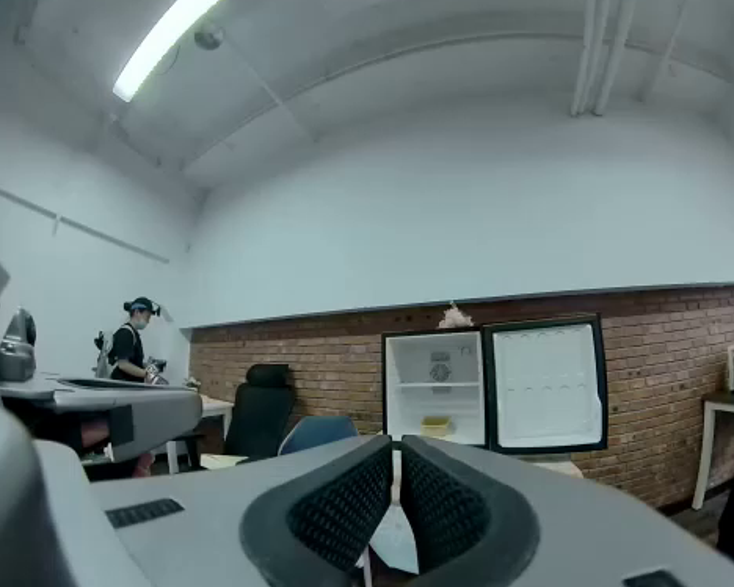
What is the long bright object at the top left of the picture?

It is a ceiling light.

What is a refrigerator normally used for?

It is used to keep food and drinks cold.

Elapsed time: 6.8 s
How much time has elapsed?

6.8 seconds

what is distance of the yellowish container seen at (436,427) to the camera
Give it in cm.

93.0

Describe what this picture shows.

A wide view from a gripper shows a room with white walls above brick, an open appliance, some chairs, and someone in a cap and mask standing at the left.

